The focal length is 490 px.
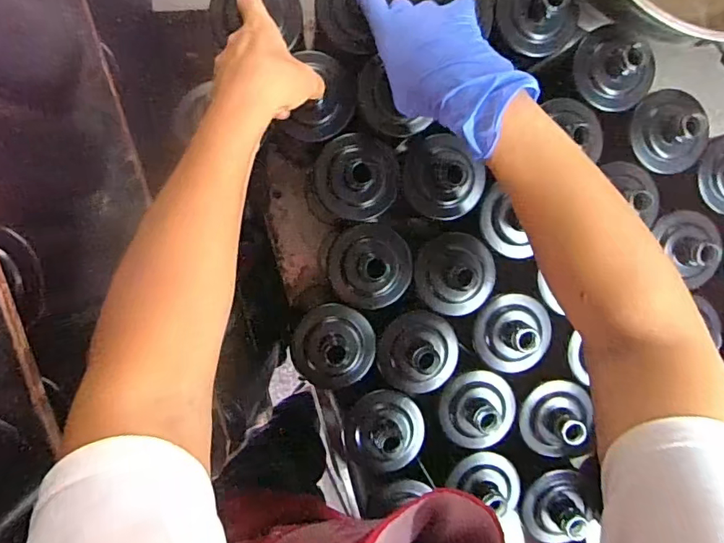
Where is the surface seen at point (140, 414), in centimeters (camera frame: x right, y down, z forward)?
(-11.0, 7.1, 24.4)

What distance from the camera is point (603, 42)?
1.483 feet

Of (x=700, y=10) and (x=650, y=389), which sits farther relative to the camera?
(x=700, y=10)

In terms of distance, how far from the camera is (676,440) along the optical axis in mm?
252

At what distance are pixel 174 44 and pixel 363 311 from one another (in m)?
0.398

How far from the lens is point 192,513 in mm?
229

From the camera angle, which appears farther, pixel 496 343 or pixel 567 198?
pixel 496 343

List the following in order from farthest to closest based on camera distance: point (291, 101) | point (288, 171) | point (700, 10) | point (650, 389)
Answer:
point (700, 10) > point (288, 171) > point (291, 101) > point (650, 389)

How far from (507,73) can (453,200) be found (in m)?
0.166

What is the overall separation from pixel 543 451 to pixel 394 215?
274 millimetres

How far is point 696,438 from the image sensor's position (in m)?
0.254

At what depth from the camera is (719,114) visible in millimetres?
654

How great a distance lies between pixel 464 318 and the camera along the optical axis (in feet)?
1.560

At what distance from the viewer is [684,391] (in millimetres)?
284

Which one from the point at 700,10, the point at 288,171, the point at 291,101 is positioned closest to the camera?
the point at 291,101

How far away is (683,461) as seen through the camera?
0.246m

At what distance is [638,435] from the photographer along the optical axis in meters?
0.269

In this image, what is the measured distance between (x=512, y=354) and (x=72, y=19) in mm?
509

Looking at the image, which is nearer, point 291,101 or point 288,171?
point 291,101

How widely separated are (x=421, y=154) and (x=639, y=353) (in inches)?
9.96

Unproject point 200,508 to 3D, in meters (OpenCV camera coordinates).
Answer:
(-0.076, 0.112, 0.234)

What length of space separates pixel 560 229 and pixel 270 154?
37.2 cm

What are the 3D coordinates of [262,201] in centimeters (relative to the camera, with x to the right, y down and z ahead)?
(-12.0, -8.5, 58.6)
